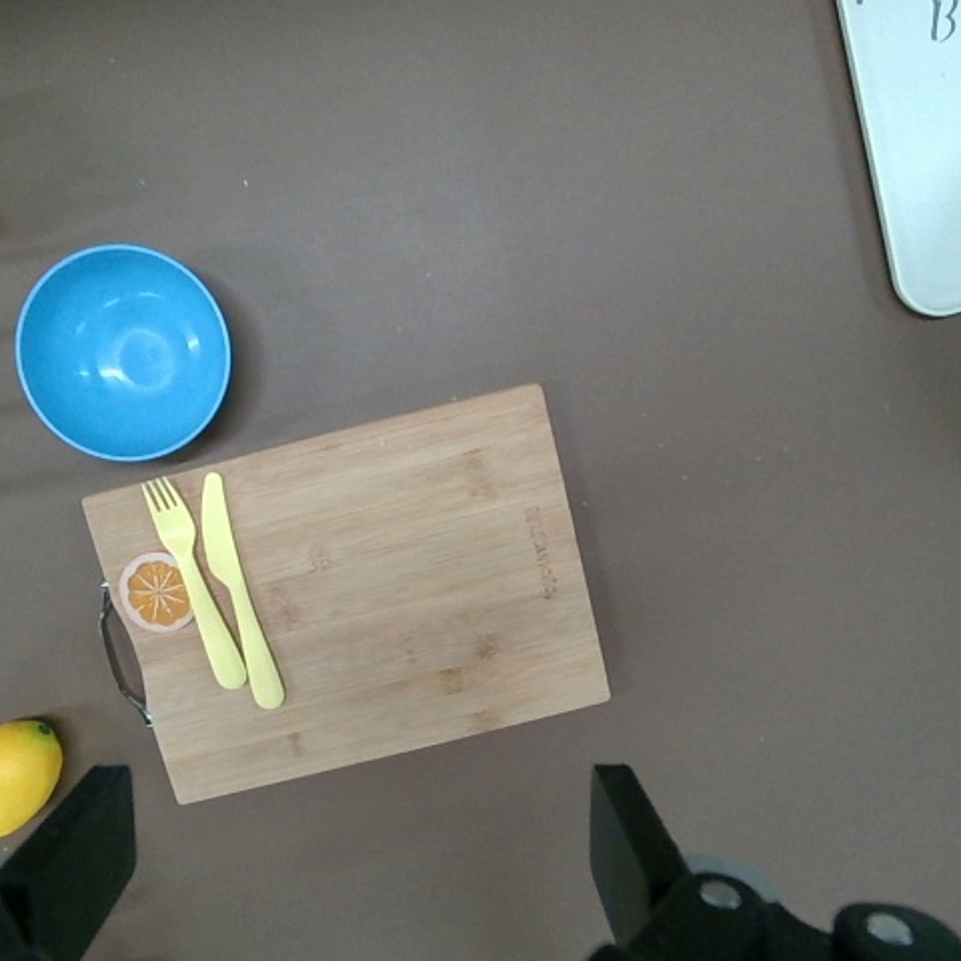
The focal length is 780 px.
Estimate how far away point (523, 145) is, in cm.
52.5
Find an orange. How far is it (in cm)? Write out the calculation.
Position in the image: (155, 595)
Opposite edges: (140, 557), (165, 631)
Apparent span = √((165 − 140)² + (631 − 557)²) = 78 px
True span ≈ 5.5 cm
Depth = focal length × true span ÷ apparent span = 780 × 5.5 ÷ 78 = 55.0 cm
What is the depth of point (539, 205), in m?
0.531
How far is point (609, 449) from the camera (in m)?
0.553
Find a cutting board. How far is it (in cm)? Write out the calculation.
Position in the image: (409, 549)
Opposite edges: (134, 651), (575, 541)
Apparent span = √((575 − 134)² + (651 − 541)²) = 455 px
True span ≈ 32.2 cm
Depth = focal length × true span ÷ apparent span = 780 × 32.2 ÷ 455 = 55.2 cm
